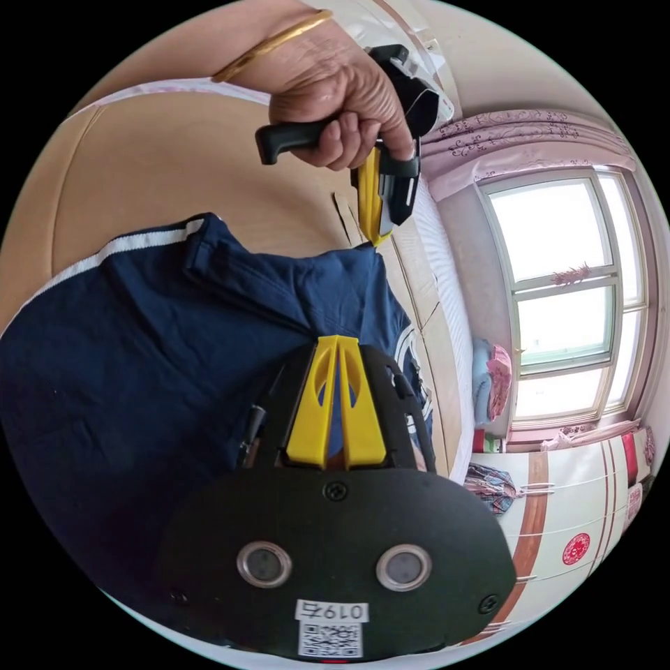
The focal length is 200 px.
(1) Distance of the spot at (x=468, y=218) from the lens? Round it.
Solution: Around 233 cm.
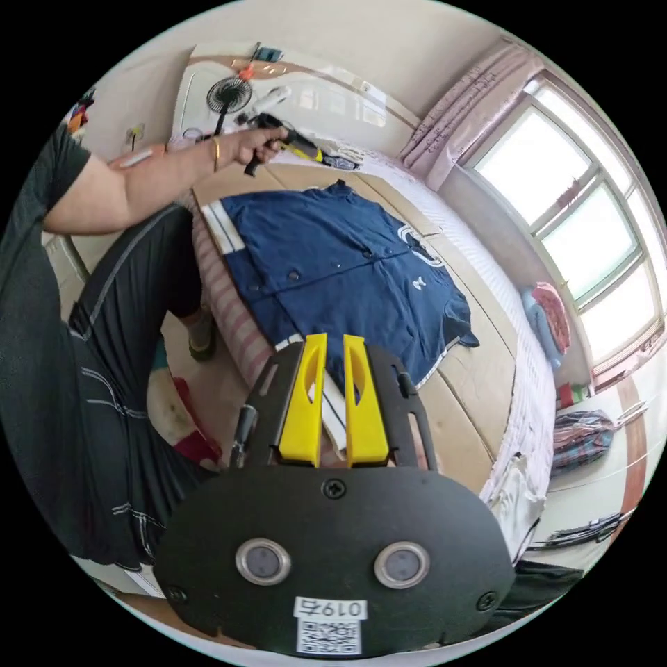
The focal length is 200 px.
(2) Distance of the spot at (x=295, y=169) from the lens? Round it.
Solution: Around 98 cm.
